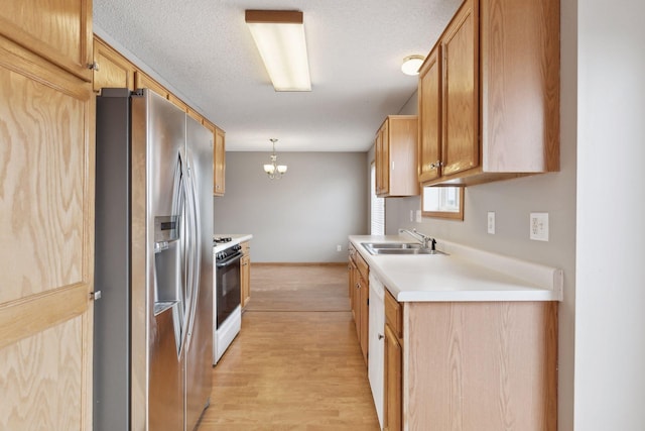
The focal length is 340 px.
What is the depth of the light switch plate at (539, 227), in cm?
142.2
